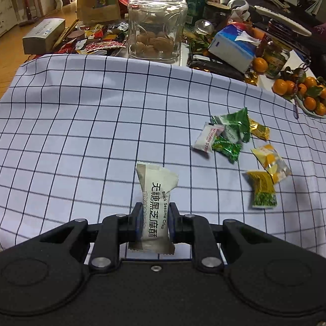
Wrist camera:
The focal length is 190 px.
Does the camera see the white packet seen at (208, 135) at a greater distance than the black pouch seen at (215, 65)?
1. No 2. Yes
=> 1
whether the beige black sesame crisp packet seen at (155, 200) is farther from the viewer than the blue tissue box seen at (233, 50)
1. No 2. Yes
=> 1
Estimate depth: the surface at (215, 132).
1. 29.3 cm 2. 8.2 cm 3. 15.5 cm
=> 1
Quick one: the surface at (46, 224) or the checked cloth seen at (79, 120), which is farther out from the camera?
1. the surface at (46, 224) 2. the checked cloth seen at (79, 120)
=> 2
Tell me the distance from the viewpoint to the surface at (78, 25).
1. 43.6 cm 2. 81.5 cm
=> 1
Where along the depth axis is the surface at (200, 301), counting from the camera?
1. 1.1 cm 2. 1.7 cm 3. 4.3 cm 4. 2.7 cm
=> 3
